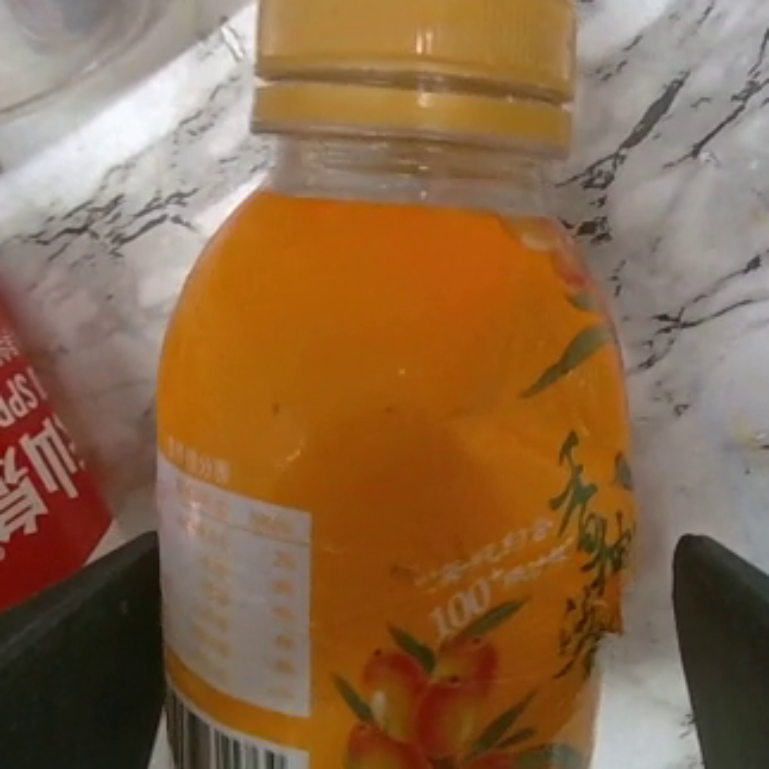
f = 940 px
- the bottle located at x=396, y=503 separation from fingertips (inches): 2.0
